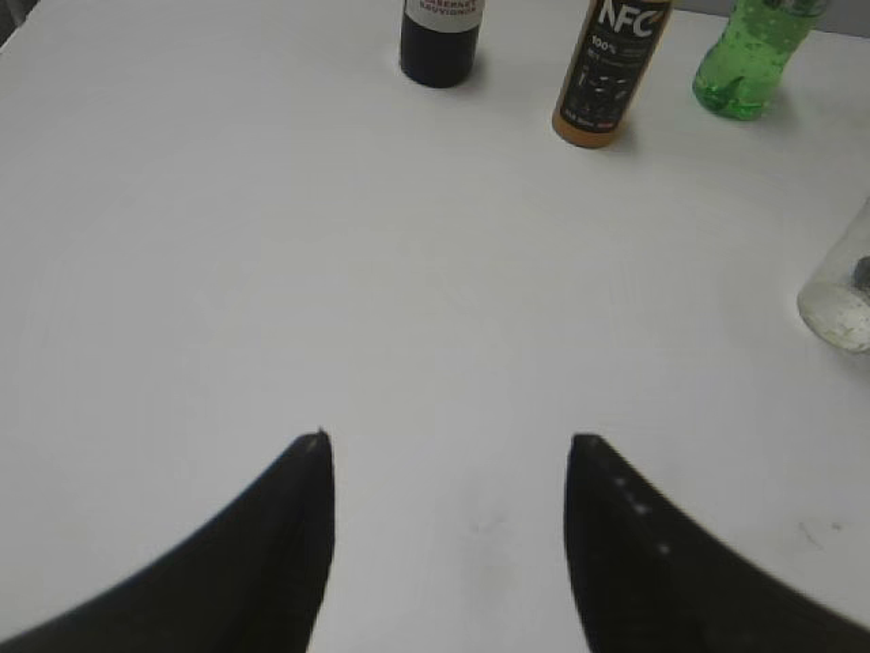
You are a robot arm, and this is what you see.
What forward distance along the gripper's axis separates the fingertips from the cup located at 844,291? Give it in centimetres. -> Approx. 28.5 centimetres.
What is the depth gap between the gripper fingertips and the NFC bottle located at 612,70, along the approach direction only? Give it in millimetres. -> Around 389 millimetres forward.
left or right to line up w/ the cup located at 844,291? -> Right, I think.
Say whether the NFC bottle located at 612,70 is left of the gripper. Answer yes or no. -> no
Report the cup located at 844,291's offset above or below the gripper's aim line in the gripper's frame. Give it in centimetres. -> For the arm to point straight at the cup located at 844,291, its up/down shift in the gripper's own frame is 6.1 centimetres down.
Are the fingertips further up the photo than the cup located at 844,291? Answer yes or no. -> No.
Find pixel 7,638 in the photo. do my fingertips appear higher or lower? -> In the photo, the fingertips appear higher than pixel 7,638.
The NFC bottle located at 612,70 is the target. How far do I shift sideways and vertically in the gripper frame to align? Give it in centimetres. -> It's 11.4 centimetres right and 6.4 centimetres up in the gripper's frame.
